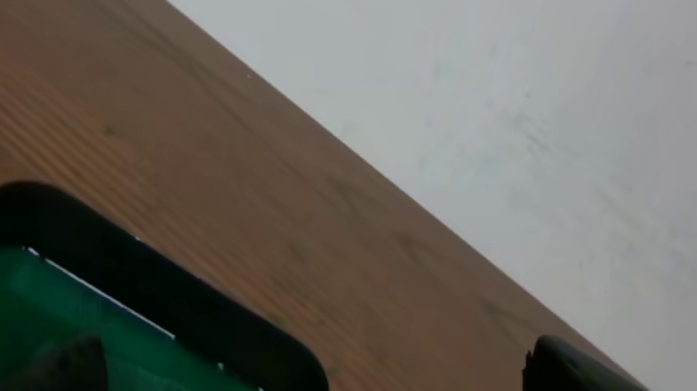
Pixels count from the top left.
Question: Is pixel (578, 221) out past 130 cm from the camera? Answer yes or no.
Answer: No

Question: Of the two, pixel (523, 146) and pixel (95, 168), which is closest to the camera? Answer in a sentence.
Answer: That would be pixel (95, 168).

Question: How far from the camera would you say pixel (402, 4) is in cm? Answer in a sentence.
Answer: That's 55.0 cm.

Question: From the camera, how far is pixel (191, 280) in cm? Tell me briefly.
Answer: Roughly 27.4 cm from the viewpoint.

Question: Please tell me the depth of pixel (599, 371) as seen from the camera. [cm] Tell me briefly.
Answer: Close to 8.0 cm.

